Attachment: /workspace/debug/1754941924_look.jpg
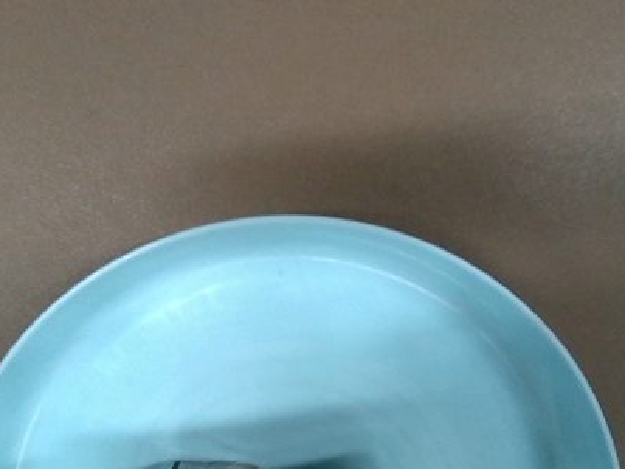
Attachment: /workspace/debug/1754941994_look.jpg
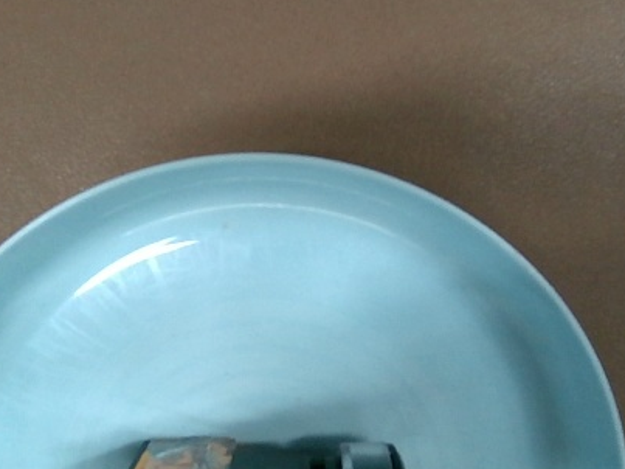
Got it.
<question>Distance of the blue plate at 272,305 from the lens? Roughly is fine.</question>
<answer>152 mm</answer>
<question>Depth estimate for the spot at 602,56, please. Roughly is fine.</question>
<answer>160 mm</answer>
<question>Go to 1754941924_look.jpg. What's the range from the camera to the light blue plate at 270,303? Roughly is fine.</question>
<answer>166 mm</answer>
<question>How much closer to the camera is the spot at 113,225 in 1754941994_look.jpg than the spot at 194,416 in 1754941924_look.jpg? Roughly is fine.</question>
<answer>24 mm</answer>
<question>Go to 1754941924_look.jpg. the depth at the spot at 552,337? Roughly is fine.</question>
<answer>159 mm</answer>
